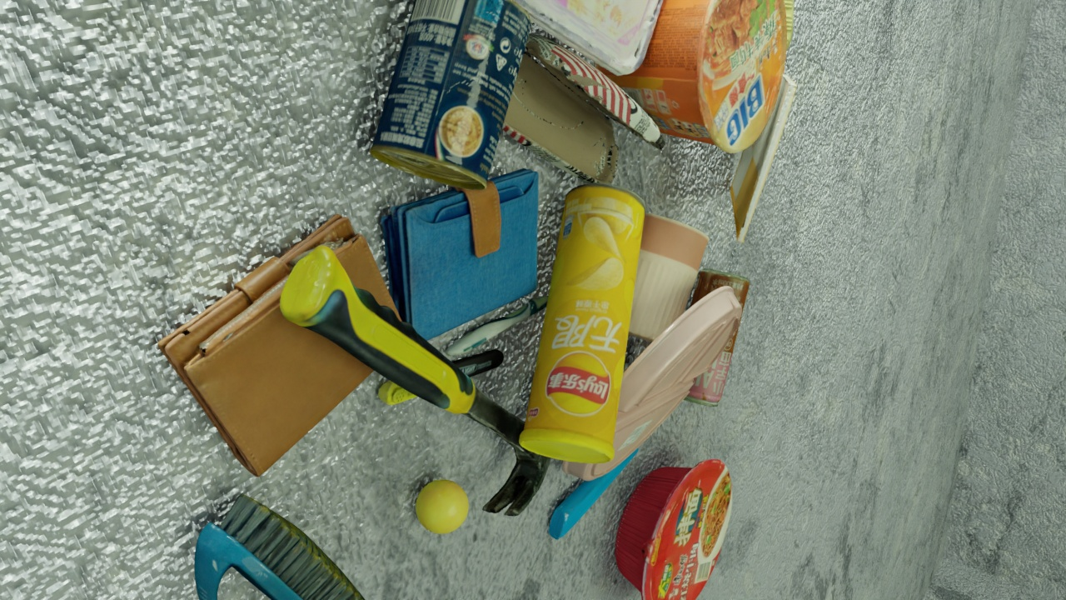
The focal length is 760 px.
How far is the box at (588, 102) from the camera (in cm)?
59.0
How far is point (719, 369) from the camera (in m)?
0.826
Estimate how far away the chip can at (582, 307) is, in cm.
60.0
